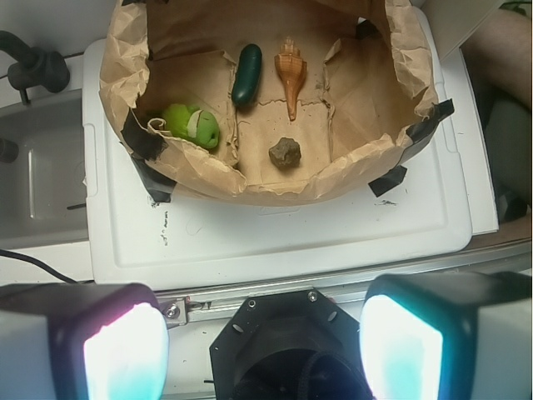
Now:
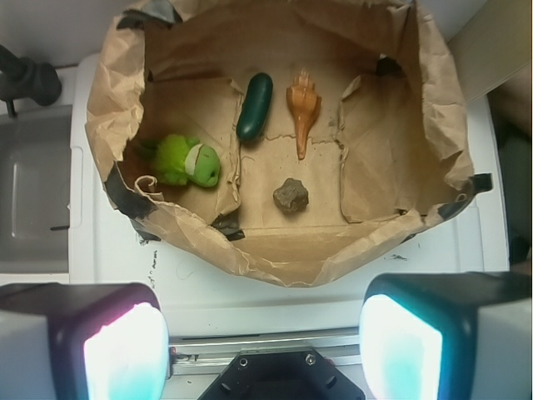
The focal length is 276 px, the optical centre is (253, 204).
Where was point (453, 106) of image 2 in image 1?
[418, 50]
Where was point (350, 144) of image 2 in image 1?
[336, 103]
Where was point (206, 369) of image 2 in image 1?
[218, 314]
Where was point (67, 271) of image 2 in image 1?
[87, 238]
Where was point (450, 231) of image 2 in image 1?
[435, 176]
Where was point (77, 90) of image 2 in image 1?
[85, 74]
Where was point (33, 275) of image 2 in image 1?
[55, 245]
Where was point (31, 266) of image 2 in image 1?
[52, 237]
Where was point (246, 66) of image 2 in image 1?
[236, 39]
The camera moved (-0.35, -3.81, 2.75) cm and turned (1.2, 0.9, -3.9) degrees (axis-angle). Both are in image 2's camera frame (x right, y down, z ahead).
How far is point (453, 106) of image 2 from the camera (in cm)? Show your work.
Same point in image 1: (418, 50)
Lens distortion: too large to triangulate
Depth by eye ~ 17.0 cm
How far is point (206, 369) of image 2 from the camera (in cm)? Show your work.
Same point in image 1: (218, 314)
Lens distortion: too large to triangulate
Depth by eye ~ 25.7 cm
